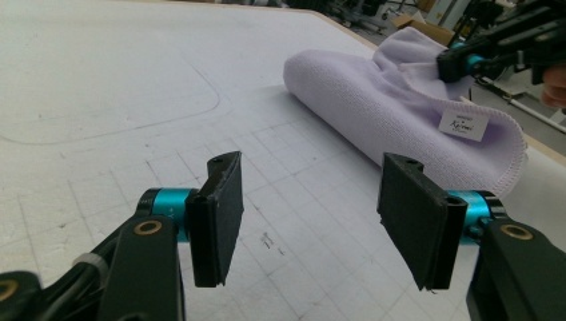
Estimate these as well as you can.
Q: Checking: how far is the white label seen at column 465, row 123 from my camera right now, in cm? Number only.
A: 20.9
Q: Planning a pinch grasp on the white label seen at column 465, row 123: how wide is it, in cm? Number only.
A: 1.5
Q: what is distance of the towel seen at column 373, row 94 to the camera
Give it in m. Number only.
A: 0.226
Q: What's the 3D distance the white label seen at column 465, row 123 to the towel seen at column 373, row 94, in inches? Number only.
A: 2.7
